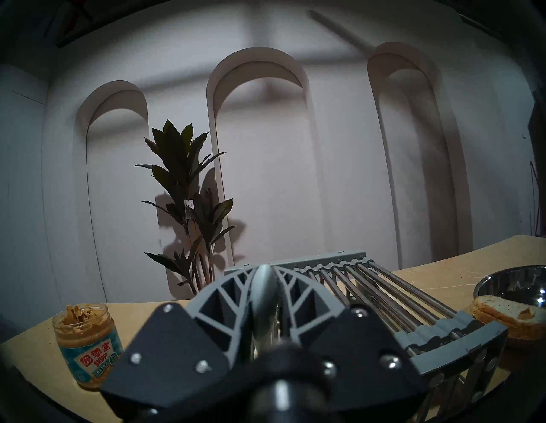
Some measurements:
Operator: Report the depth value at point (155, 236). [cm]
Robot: In camera coordinates, point (155, 236) has a depth of 170 cm.
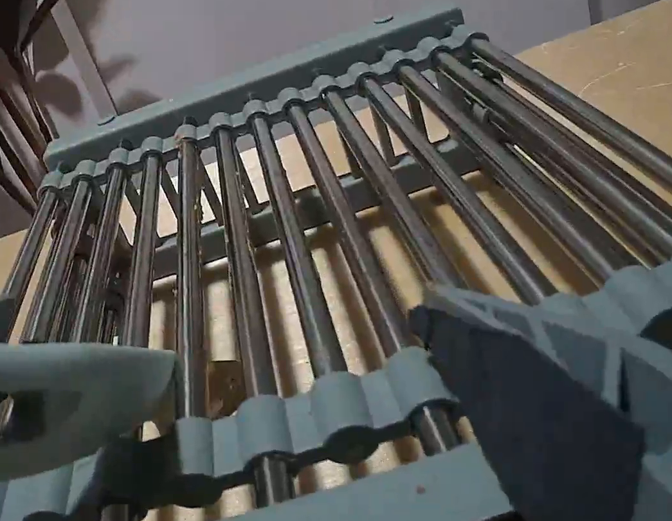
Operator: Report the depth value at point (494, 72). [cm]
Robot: In camera coordinates, point (494, 72) has a depth of 26 cm.
